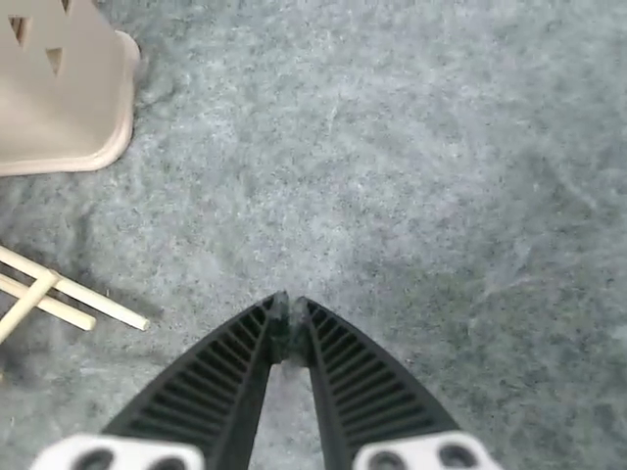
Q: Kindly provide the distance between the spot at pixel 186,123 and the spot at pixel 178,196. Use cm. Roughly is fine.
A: It comes to 4 cm.
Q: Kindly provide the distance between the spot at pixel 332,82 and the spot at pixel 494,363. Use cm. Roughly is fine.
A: It comes to 13 cm.
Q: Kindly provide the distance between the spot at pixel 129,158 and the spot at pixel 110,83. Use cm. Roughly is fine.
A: It comes to 3 cm.
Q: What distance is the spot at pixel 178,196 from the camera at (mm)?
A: Estimated at 197 mm.
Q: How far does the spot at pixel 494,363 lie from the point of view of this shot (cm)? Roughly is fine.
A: It's about 15 cm away.
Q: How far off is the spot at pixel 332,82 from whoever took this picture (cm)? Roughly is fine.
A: Somewhere near 20 cm.
